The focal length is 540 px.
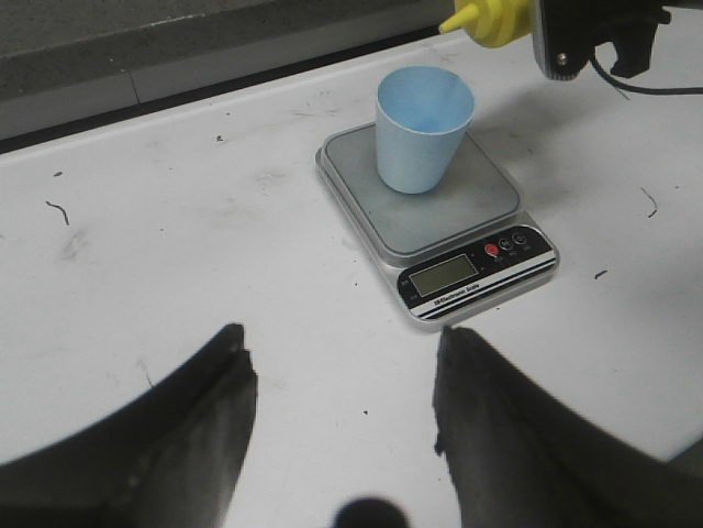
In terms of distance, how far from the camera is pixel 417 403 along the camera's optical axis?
390mm

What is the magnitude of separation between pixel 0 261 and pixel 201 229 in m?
0.157

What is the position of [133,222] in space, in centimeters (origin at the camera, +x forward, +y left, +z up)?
(46.5, 18.8, 1.4)

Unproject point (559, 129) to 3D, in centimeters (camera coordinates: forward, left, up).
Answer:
(57.0, -21.8, 11.6)

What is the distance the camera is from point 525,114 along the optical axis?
58.1cm

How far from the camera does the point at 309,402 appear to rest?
1.266 feet

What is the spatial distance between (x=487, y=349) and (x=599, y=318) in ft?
1.250

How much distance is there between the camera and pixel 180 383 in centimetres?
9.1

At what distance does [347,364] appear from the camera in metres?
0.403

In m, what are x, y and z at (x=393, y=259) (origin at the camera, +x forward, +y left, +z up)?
(0.424, -0.033, -0.015)

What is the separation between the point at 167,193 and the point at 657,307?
433 mm

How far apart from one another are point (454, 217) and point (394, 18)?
0.287 m

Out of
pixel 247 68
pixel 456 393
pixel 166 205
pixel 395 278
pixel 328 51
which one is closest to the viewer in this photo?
pixel 456 393

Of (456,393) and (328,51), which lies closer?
(456,393)

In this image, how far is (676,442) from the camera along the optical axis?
386mm

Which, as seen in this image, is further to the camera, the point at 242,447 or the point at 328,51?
the point at 328,51

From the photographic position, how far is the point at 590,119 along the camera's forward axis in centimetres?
58.3

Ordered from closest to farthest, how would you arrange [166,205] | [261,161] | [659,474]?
[659,474] → [166,205] → [261,161]

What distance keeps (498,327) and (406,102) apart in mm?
194

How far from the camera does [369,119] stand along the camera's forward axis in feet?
1.843

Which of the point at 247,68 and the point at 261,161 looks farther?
the point at 247,68

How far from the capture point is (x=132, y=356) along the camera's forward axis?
1.300ft

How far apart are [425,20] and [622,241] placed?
0.340m
